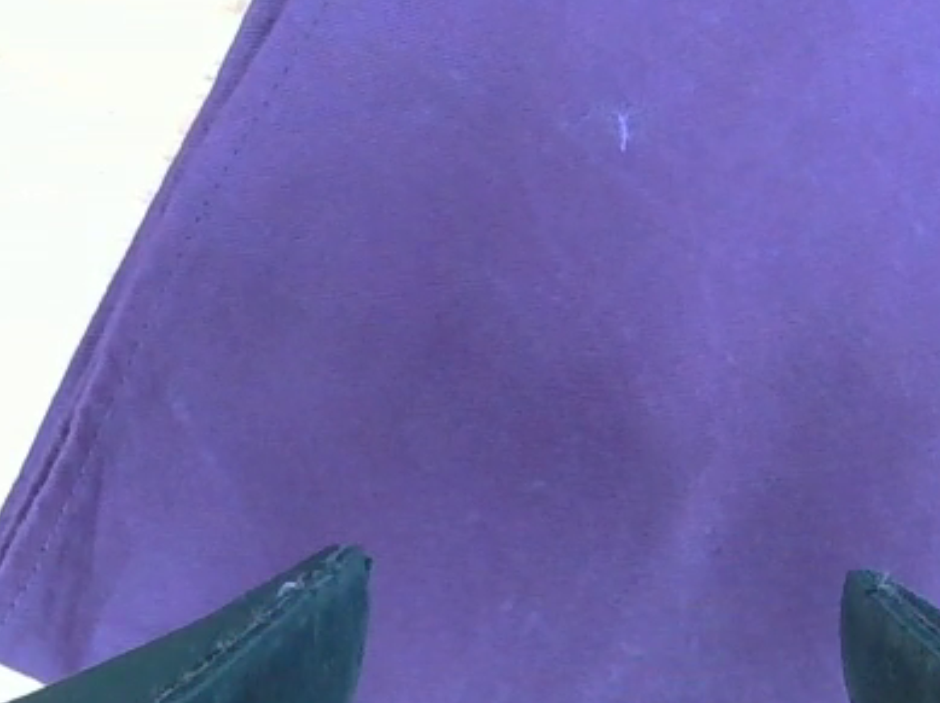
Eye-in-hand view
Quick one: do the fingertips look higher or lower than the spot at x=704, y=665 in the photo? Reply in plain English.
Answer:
The fingertips are higher in the photo.
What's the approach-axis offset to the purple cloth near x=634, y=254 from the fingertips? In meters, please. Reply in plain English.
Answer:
The forward offset of the purple cloth near x=634, y=254 from the gripper's fingertips along the approach axis is 0.080 meters.
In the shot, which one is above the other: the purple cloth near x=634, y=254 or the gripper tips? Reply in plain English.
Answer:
In the shot, the purple cloth near x=634, y=254 is above the gripper tips.
